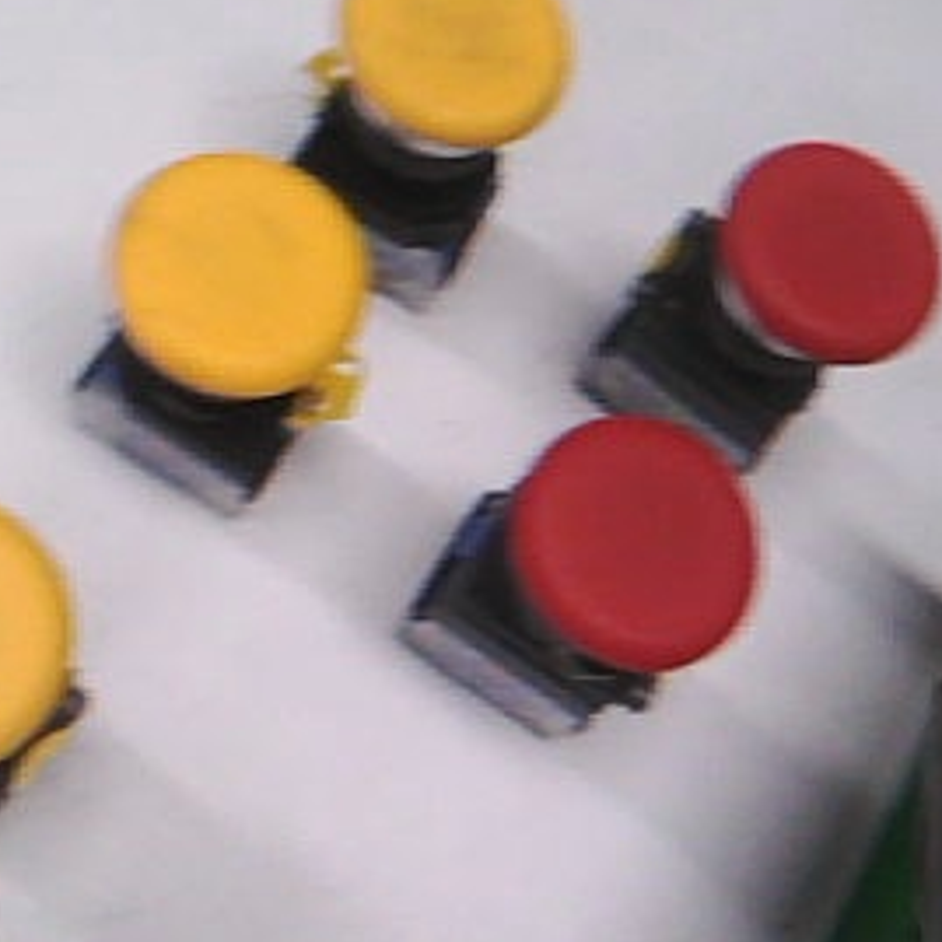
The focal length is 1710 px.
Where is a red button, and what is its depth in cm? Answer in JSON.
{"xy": [632, 520], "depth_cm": 25.1}
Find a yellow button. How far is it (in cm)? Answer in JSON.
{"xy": [453, 29], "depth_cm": 27.0}
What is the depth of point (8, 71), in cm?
33.2
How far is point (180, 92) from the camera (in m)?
0.339
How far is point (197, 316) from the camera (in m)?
0.246
